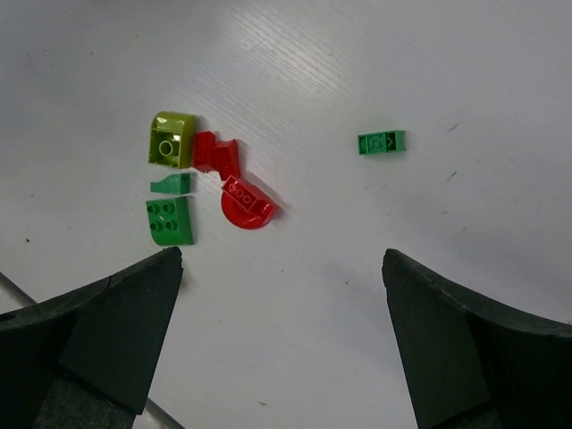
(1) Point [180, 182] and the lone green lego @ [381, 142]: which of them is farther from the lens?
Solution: Point [180, 182].
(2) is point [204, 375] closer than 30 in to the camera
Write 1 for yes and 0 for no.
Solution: 1
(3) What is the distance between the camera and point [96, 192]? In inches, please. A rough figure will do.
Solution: 14 in.
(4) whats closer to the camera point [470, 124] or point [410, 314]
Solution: Point [410, 314].
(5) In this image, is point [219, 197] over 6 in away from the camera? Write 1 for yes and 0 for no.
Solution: 1
